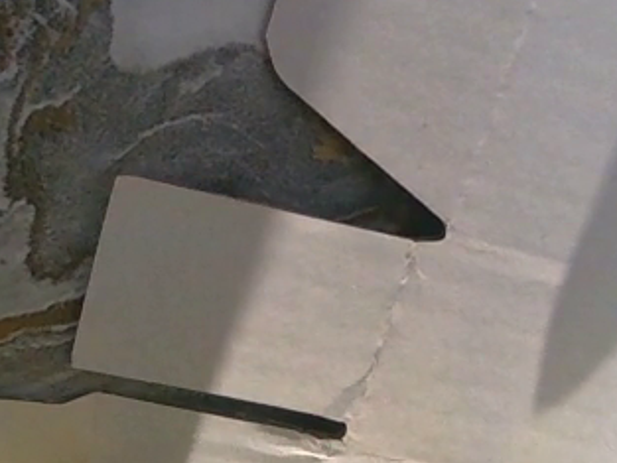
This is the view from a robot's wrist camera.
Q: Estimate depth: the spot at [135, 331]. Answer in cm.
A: 8.7 cm
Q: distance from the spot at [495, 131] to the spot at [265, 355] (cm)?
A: 3.9 cm
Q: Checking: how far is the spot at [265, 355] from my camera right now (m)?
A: 0.093 m
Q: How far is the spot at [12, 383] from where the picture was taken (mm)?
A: 84 mm
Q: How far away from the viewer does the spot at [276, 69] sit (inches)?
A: 3.3 in
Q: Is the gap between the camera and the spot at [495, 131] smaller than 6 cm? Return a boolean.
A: false
